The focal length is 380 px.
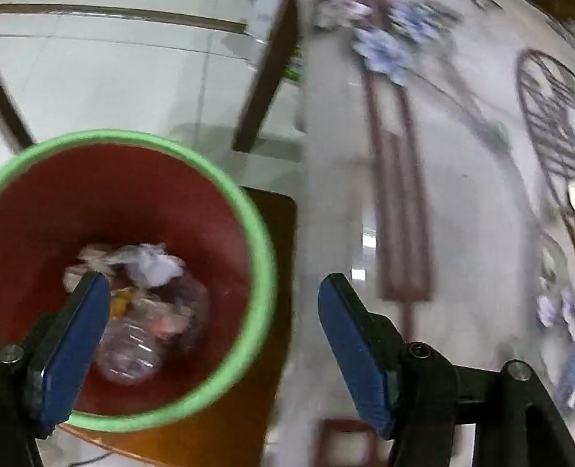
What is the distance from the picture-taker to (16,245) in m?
0.28

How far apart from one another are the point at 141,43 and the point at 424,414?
1.31m

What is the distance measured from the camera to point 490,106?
0.33 metres

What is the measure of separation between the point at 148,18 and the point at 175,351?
3.945ft

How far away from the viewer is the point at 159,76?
1.06 m

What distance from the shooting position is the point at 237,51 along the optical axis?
1.19 metres

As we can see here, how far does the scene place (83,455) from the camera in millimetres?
688

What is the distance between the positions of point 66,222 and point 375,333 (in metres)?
0.36

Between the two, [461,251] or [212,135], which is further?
[212,135]

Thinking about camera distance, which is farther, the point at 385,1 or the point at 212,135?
the point at 212,135

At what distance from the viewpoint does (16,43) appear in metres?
0.93

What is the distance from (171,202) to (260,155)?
742 millimetres

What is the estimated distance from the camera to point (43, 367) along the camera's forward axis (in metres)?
0.07

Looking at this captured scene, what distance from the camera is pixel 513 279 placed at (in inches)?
10.36

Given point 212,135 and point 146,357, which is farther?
point 212,135

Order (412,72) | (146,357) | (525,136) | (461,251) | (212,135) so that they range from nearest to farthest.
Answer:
1. (461,251)
2. (412,72)
3. (525,136)
4. (146,357)
5. (212,135)

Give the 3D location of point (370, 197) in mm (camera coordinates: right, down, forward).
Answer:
(54, -22, 241)

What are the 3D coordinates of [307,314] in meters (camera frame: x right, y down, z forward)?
(0.013, 0.050, 0.230)

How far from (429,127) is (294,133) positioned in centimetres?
89.5

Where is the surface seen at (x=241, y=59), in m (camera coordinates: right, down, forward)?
(-0.143, -0.586, 1.180)

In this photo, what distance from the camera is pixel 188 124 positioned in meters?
1.04

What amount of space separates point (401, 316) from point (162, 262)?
0.31m

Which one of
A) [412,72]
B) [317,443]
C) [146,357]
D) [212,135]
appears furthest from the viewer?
[212,135]
